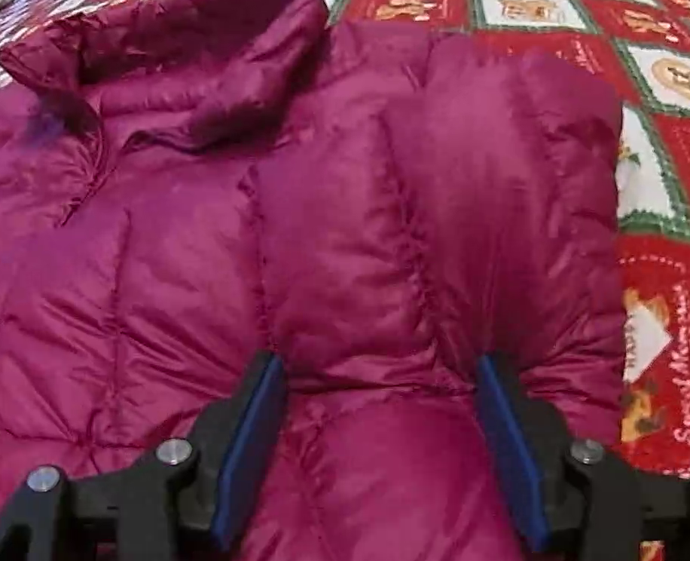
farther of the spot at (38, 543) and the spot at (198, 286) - the spot at (198, 286)
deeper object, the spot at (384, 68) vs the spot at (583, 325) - the spot at (384, 68)
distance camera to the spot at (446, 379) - 11 cm
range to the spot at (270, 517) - 9 cm
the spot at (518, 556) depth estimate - 7 cm
